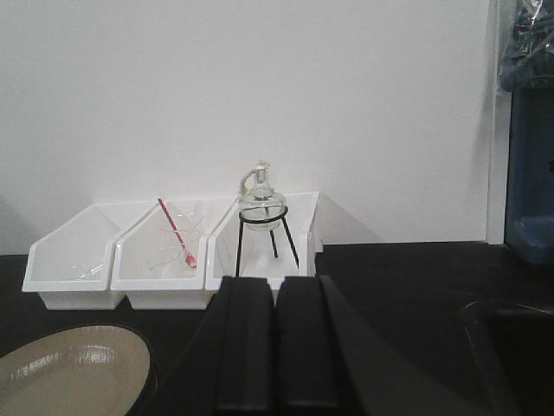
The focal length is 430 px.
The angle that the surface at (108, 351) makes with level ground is 31°.
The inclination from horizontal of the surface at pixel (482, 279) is 0°.
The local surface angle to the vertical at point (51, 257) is 5°.
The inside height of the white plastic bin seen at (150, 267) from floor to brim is 9.5 centimeters.
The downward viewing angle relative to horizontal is 23°.
